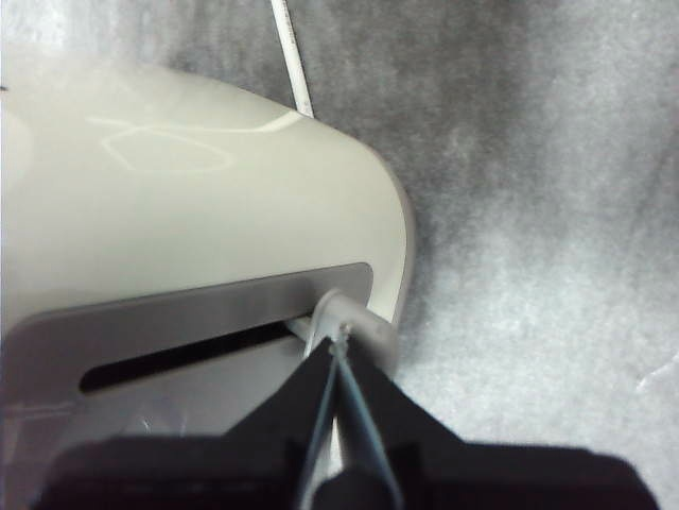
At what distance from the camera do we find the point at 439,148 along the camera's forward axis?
195 millimetres

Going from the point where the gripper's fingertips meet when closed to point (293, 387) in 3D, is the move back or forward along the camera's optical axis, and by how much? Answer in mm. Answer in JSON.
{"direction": "back", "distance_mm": 36}

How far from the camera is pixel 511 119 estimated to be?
176 mm

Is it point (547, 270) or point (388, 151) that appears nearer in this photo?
point (547, 270)

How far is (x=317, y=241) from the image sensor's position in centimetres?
14.3

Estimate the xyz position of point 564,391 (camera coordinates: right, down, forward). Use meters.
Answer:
(0.079, 0.050, 0.175)

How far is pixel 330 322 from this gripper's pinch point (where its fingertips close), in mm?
8

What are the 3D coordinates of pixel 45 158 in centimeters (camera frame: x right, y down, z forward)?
(-6.1, -1.9, 9.6)

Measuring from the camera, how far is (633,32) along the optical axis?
14.9 cm

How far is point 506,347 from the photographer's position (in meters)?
0.187

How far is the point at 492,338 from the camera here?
190 millimetres

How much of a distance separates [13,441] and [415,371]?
0.515 feet

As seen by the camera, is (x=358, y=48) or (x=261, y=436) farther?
(x=358, y=48)

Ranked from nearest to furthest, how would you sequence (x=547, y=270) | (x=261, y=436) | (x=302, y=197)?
(x=261, y=436) → (x=302, y=197) → (x=547, y=270)

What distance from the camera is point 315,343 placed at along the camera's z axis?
13.8 centimetres

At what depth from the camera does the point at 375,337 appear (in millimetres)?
126

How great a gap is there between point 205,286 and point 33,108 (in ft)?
0.178

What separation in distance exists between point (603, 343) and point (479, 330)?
0.045 metres

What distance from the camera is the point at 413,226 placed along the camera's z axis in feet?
0.610

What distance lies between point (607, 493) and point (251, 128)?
129 mm

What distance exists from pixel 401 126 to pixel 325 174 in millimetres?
66

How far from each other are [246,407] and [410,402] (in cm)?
6.4

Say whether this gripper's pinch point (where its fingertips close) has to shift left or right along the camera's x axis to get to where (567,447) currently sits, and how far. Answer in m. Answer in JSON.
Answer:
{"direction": "right", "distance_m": 0.027}

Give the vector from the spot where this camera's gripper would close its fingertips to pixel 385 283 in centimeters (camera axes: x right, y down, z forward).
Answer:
(1.4, -1.5, 4.0)

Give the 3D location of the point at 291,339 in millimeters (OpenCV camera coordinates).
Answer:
(-17, 26, 144)

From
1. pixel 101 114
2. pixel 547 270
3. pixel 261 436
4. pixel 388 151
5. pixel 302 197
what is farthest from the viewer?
pixel 388 151

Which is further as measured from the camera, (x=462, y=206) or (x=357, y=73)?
(x=357, y=73)
